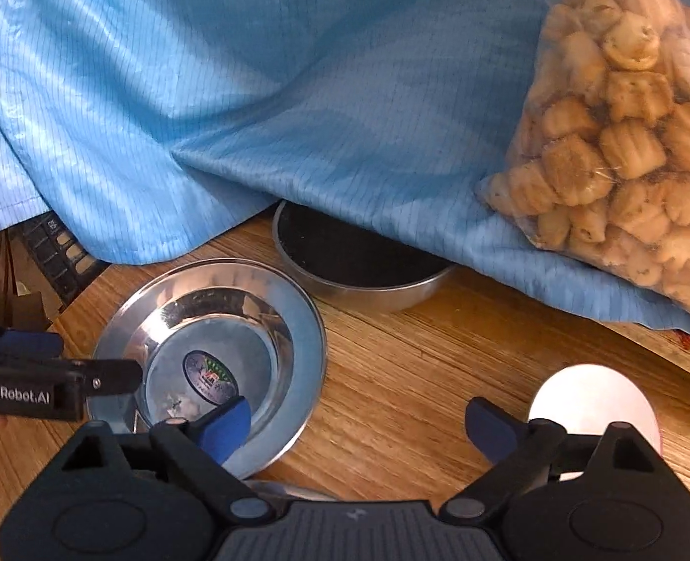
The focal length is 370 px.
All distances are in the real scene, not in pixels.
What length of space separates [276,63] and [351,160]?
93mm

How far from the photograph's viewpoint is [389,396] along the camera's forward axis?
0.204 meters

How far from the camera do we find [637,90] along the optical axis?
0.094 metres

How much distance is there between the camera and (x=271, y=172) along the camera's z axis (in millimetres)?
243

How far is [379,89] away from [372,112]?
0.69 inches

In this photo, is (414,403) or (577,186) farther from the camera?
(414,403)

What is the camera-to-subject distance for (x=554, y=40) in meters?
0.123

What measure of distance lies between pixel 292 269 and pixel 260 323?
44 millimetres

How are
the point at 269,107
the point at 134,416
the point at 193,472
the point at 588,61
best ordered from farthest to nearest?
the point at 269,107 > the point at 134,416 > the point at 588,61 > the point at 193,472

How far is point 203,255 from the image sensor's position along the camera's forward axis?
294mm

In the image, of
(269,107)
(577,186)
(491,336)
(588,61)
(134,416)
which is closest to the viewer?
(588,61)

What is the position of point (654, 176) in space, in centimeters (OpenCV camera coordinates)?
(12.7, -4.7, 10.8)

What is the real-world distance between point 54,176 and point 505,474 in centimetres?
30.1

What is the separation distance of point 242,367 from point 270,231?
0.130 meters

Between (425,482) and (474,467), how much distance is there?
28 millimetres

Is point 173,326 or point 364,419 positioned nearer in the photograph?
point 364,419

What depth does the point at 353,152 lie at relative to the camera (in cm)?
23.9

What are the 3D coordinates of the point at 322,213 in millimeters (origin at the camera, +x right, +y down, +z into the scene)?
(-14, -42, 225)

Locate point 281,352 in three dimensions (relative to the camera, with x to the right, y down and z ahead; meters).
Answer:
(-0.038, 0.042, 0.213)

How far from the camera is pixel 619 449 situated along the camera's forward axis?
65 mm

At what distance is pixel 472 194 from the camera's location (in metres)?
0.199

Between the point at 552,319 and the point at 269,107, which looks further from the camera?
the point at 269,107

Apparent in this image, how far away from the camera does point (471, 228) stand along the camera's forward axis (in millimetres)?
185
